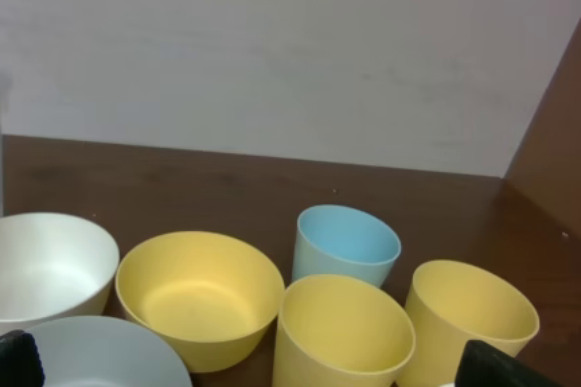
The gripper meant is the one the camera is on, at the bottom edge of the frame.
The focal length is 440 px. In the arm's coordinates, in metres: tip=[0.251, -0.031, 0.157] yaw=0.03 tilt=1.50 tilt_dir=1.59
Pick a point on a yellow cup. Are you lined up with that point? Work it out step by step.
Yellow cup: at (346, 337)
Spot straight below the gripper: below the picture
Offset right in the picture ≈ 0.079 m
Offset up in the picture ≈ 0.143 m
Picture right, in the arm's axes = (cos(yaw), sin(yaw)) = (cos(0.03), sin(0.03)) = (1.000, 0.030)
Picture up, in the arm's axes = (-sin(yaw), cos(yaw)) = (-0.030, 1.000)
Move = offset right × picture right + offset up × picture up = 0.079 × (1.000, 0.030) + 0.143 × (-0.030, 1.000) = (0.075, 0.145) m
Target = tip + move = (0.251, -0.031) + (0.075, 0.145) = (0.326, 0.114) m
Distance to move = √(0.075² + 0.145²) = 0.163 m
Lined up (within 0.02 m)? 0.163 ≥ 0.02, so no
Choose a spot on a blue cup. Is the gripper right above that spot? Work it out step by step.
Blue cup: at (349, 243)
Spot straight below the gripper: below the picture
Offset right in the picture ≈ 0.096 m
Offset up in the picture ≈ 0.232 m
Picture right, in the arm's axes = (cos(yaw), sin(yaw)) = (cos(0.03), sin(0.03)) = (1.000, 0.030)
Picture up, in the arm's axes = (-sin(yaw), cos(yaw)) = (-0.030, 1.000)
Move = offset right × picture right + offset up × picture up = 0.096 × (1.000, 0.030) + 0.232 × (-0.030, 1.000) = (0.089, 0.235) m
Target = tip + move = (0.251, -0.031) + (0.089, 0.235) = (0.340, 0.204) m
Distance to move = √(0.089² + 0.235²) = 0.251 m
Lined up (within 0.02 m)? 0.251 ≥ 0.02, so no
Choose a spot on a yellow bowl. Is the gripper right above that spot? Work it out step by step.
Yellow bowl: at (199, 284)
Spot straight below the gripper: below the picture
Offset right in the picture ≈ -0.022 m
Offset up in the picture ≈ 0.226 m
Picture right, in the arm's axes = (cos(yaw), sin(yaw)) = (cos(0.03), sin(0.03)) = (1.000, 0.030)
Picture up, in the arm's axes = (-sin(yaw), cos(yaw)) = (-0.030, 1.000)
Move = offset right × picture right + offset up × picture up = -0.022 × (1.000, 0.030) + 0.226 × (-0.030, 1.000) = (-0.029, 0.225) m
Target = tip + move = (0.251, -0.031) + (-0.029, 0.225) = (0.222, 0.194) m
Distance to move = √((-0.029)² + 0.225²) = 0.227 m
Lined up (within 0.02 m)? 0.227 ≥ 0.02, so no
